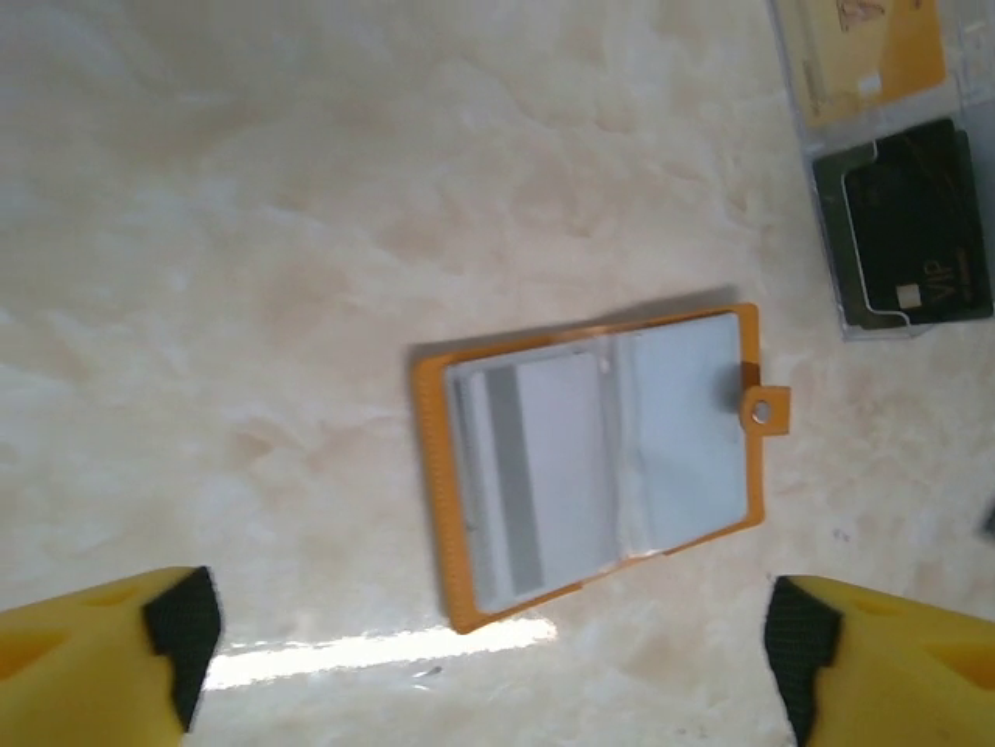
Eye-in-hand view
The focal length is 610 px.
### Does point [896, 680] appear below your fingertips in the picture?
Yes.

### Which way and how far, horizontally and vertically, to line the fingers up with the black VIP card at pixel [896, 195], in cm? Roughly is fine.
18 cm to the right; 3 cm up.

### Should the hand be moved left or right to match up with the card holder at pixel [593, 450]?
Right.

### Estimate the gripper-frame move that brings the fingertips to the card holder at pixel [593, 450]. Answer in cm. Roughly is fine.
4 cm to the right; 6 cm down; 13 cm forward.

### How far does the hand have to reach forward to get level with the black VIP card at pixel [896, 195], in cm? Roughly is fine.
22 cm.

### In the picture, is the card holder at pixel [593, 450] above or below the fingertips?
Above.

